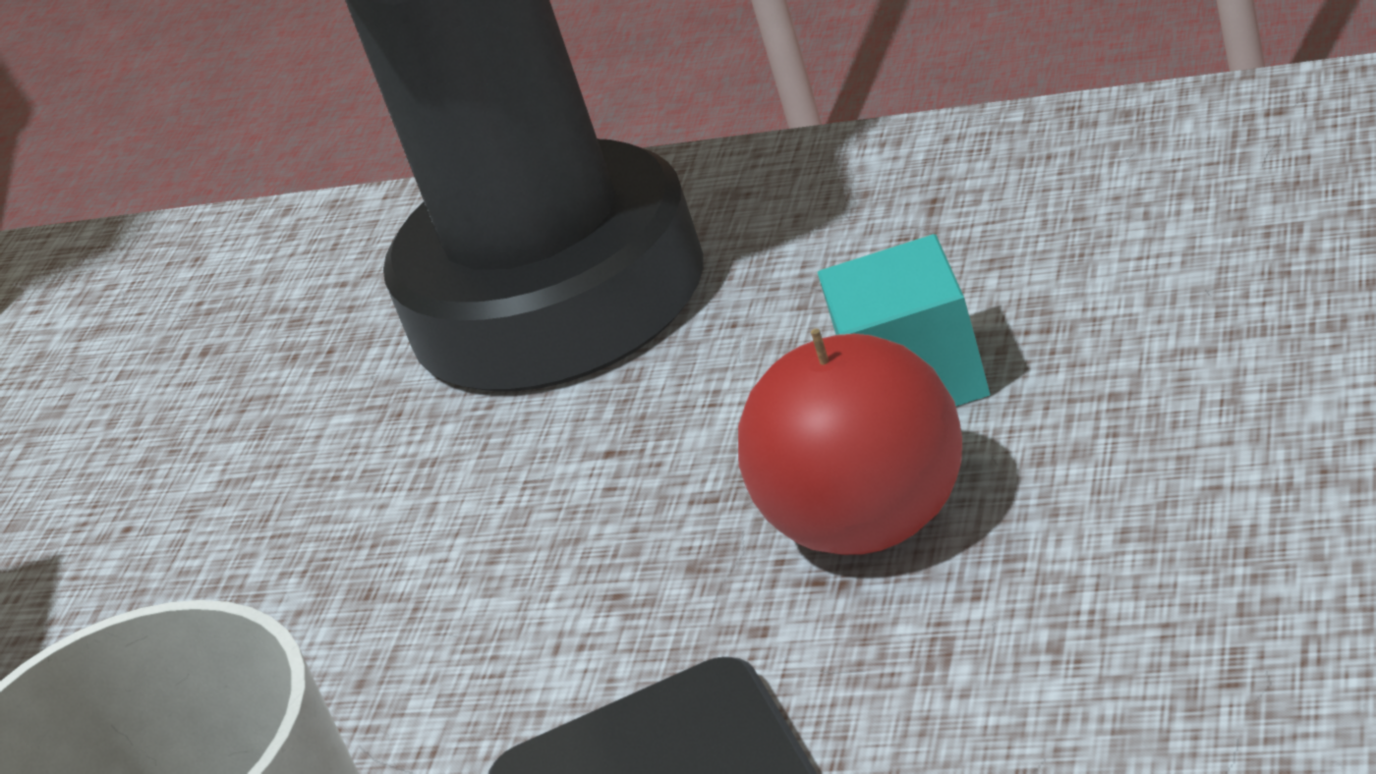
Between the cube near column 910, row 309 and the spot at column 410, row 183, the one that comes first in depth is the cube near column 910, row 309.
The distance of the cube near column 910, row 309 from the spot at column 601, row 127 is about 68.3 inches.
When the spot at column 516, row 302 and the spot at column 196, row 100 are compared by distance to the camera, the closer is the spot at column 516, row 302.
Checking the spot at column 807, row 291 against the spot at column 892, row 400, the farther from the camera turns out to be the spot at column 807, row 291.
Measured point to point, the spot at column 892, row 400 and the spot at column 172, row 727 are 7.9 inches apart.
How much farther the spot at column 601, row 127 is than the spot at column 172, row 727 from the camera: 72.0 inches.
